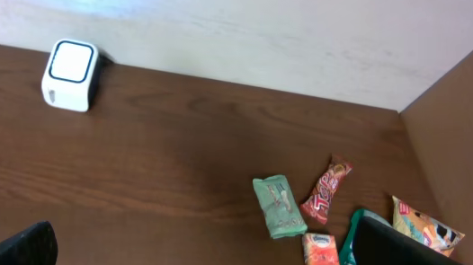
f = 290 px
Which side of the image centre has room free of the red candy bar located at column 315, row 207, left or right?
Left.

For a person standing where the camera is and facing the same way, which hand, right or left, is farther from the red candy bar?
Left.

